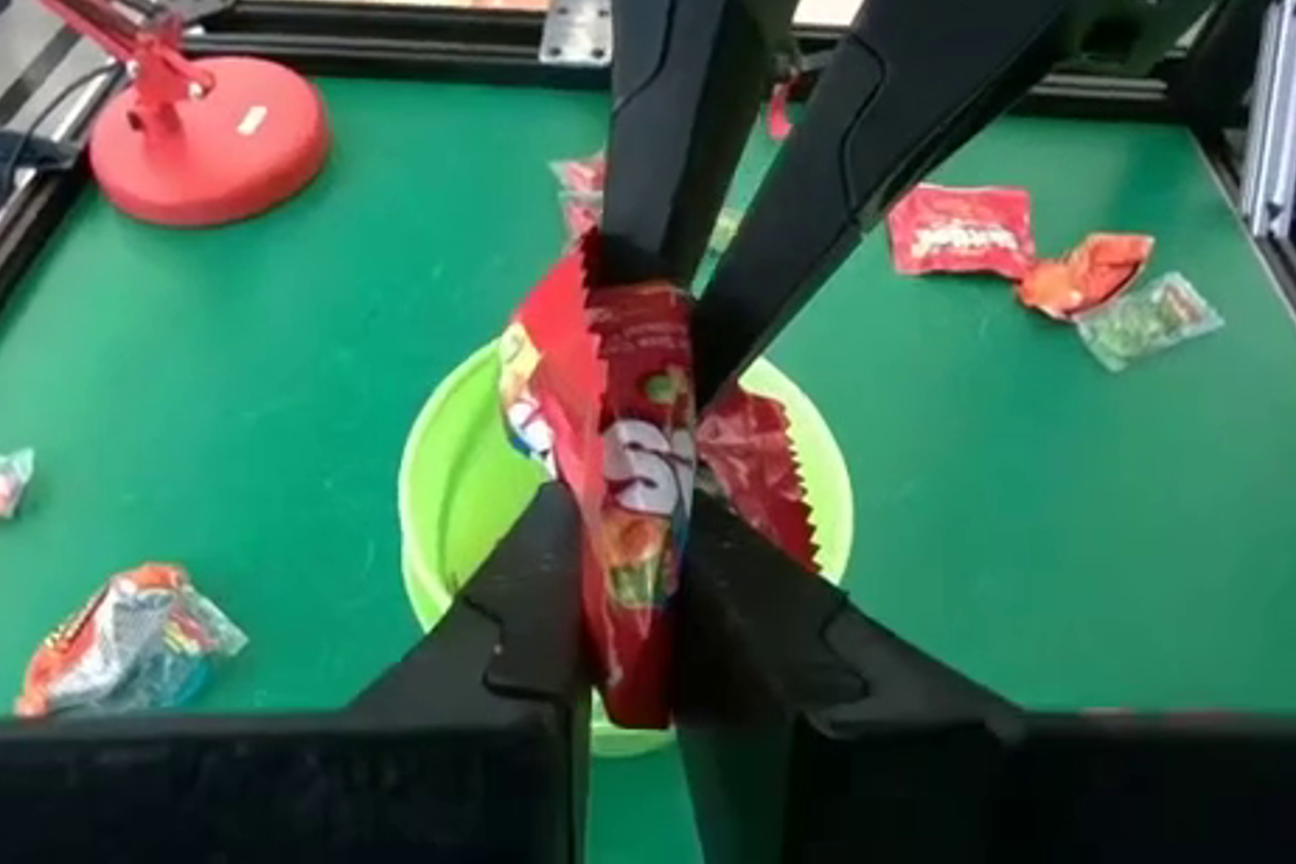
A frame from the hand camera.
Operator: Could you figure out which of the lime-green bowl @ 469,481 and the red candy packet @ 963,231 is farther away?
Robot: the red candy packet
Operator: Find the true width of the red candy packet @ 963,231. Report lengths in cm.
Robot: ~8.2 cm
